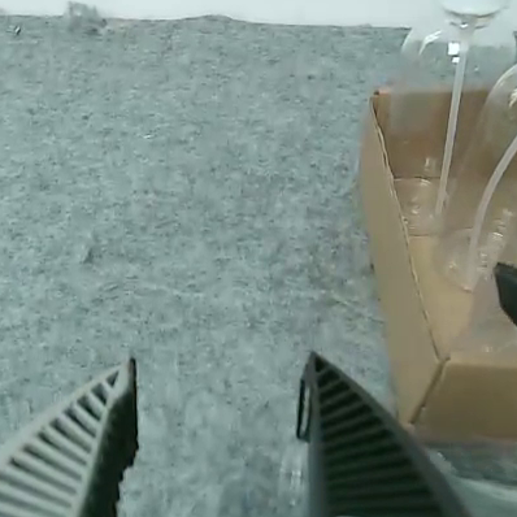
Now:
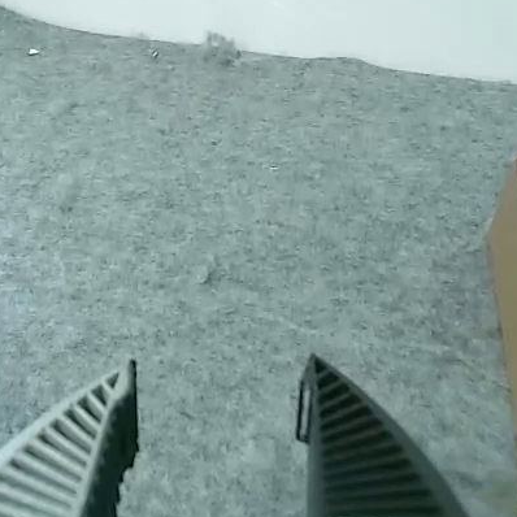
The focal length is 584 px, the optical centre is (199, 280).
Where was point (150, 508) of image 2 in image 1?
hidden
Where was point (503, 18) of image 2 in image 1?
out of view
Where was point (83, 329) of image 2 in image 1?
out of view
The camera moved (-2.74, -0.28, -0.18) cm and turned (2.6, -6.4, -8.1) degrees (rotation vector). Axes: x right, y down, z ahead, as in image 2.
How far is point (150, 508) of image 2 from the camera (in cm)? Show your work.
Match in image 1: hidden, so can't triangulate
Estimated depth ≈ 24.0 cm
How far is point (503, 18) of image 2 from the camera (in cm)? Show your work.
Match in image 1: out of view, so can't triangulate
Estimated depth ≈ 46.1 cm
